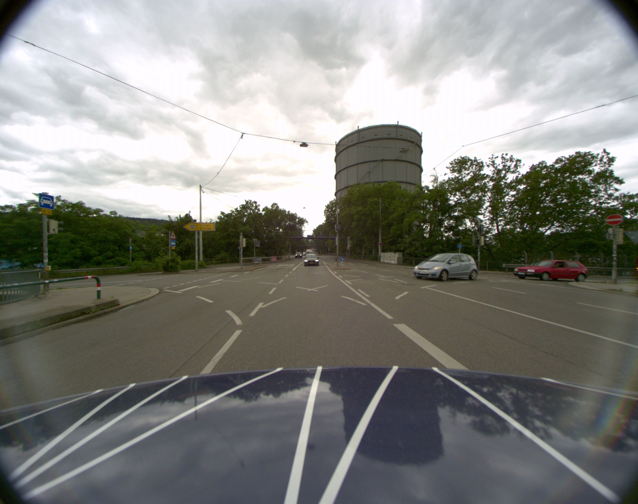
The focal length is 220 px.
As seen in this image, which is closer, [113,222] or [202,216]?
[113,222]

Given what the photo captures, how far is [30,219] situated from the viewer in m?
22.4

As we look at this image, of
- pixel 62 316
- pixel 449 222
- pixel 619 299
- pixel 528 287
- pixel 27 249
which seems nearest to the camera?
pixel 62 316

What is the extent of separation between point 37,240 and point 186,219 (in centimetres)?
1386

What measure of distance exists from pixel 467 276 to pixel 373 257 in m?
28.6

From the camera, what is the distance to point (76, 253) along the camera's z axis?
22271 millimetres

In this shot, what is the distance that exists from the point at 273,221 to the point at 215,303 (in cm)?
4357

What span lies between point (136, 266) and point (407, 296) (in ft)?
92.7

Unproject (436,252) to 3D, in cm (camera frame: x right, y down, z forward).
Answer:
(1576, -33, 3032)

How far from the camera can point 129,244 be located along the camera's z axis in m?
25.6

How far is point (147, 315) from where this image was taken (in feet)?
20.9

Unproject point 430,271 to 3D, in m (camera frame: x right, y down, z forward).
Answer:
(6.21, 0.93, 12.63)

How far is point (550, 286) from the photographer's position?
1192cm

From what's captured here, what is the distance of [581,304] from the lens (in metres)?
7.43

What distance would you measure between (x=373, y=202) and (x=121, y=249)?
1389 inches

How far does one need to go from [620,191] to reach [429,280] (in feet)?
99.5

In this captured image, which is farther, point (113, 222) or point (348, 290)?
point (113, 222)

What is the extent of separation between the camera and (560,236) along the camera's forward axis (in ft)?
81.1

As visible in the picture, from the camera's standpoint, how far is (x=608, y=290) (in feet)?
33.6

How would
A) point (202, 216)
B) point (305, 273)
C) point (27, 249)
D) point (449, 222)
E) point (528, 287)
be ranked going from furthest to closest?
point (449, 222) → point (202, 216) → point (27, 249) → point (305, 273) → point (528, 287)

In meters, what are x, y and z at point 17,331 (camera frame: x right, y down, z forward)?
(-5.93, 1.50, 4.39)

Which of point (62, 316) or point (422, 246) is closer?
point (62, 316)

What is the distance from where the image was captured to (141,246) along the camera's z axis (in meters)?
28.0
